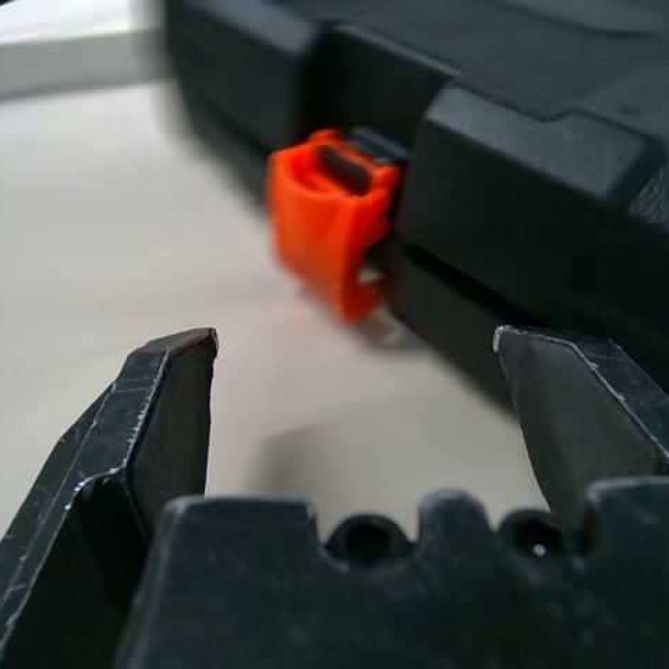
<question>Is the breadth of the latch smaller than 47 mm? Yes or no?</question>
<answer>yes</answer>
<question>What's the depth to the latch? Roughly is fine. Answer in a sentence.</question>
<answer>The latch has a depth from the camera of 118 mm.</answer>
